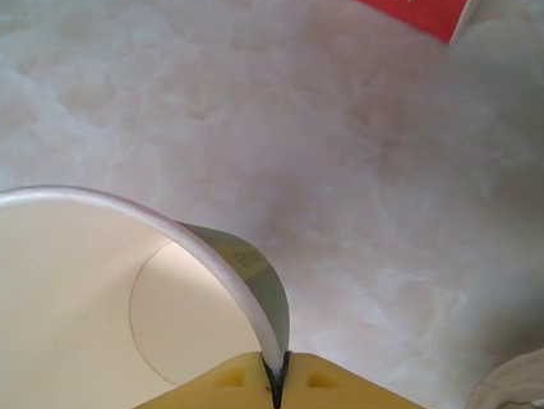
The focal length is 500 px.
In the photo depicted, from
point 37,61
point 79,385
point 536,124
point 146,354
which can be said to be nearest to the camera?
point 79,385

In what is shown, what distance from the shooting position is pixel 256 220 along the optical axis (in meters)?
0.26

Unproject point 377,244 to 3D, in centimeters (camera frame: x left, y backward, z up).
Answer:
(-5.2, -24.7, -2.0)

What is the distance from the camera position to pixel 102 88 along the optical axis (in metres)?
0.28

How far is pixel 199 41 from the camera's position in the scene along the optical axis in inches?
10.83

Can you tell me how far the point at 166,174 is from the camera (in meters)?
0.27

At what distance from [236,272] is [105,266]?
0.08 metres

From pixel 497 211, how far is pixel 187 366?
0.16 m

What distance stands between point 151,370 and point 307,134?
0.458 feet

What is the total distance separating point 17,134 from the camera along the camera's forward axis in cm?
28.4

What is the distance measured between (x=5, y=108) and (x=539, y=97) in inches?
11.38

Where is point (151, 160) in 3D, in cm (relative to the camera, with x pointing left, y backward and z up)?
(6.5, -27.0, 2.4)

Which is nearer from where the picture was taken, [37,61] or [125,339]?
[125,339]

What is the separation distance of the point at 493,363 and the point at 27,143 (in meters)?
0.27

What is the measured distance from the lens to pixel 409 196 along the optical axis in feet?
0.81

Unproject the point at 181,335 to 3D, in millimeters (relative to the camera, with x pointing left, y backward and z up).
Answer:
(31, -172, -45)

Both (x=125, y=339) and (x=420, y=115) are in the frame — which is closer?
(x=125, y=339)

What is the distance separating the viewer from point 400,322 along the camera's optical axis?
0.24m

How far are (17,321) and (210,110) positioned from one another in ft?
0.54

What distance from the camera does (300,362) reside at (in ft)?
0.28

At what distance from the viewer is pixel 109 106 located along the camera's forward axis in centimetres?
27.8

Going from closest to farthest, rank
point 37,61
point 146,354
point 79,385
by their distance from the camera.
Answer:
point 79,385 → point 146,354 → point 37,61
